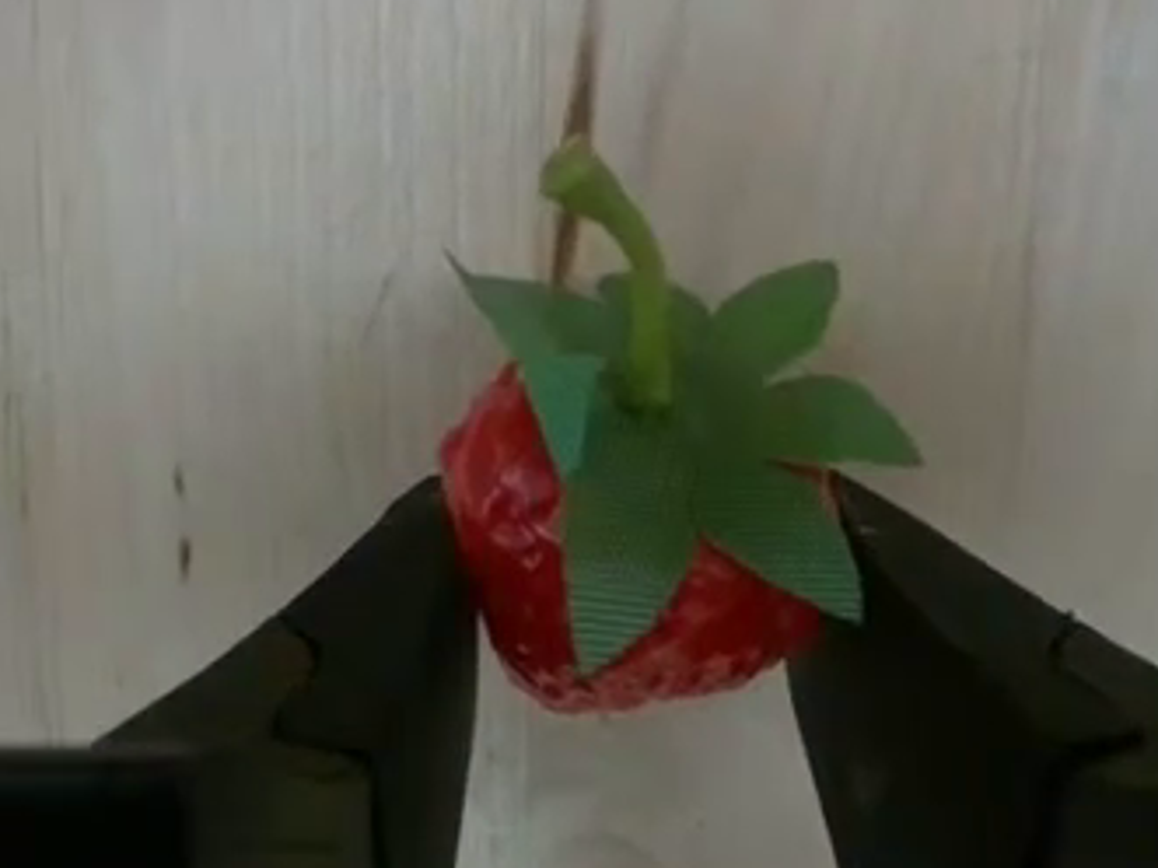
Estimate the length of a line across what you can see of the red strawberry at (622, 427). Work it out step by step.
Real size ~ 3.0 cm
Endpoints: (450, 504), (812, 344)
Size in pixels = sqrt((812 - 450)**2 + (504 - 344)**2) = 396 px
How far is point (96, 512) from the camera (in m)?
0.105
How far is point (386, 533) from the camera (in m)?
0.087
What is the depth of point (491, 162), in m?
0.099
